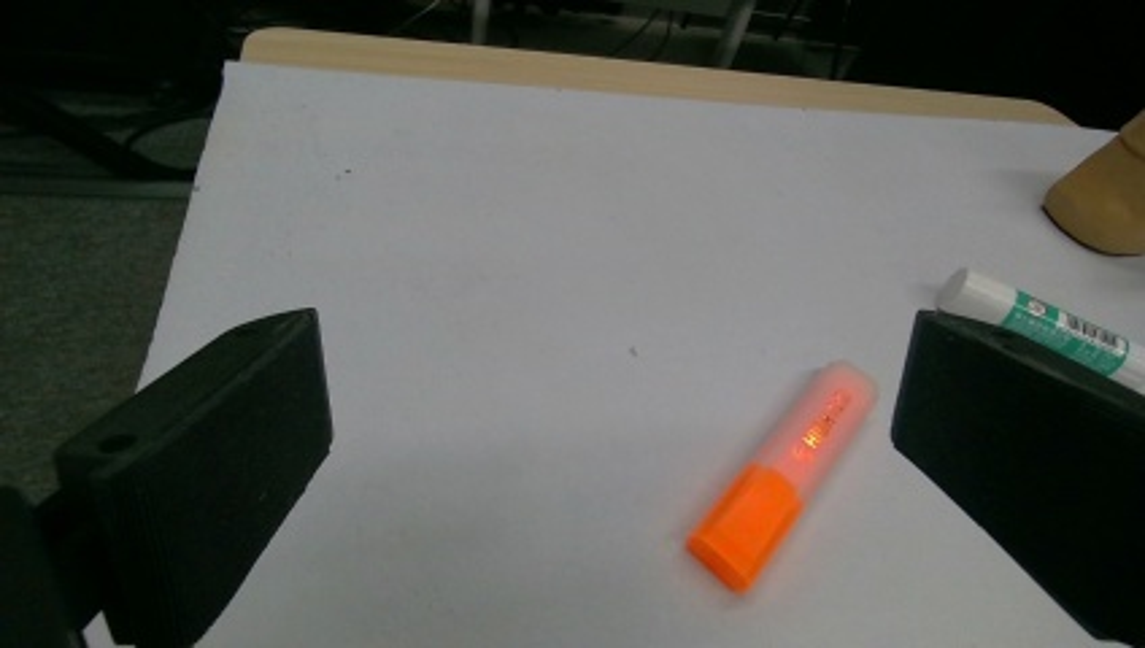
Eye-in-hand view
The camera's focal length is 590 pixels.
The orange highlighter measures 1 inch across.
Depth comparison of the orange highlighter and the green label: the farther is the green label.
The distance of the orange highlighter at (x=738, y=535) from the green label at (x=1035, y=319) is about 9 inches.
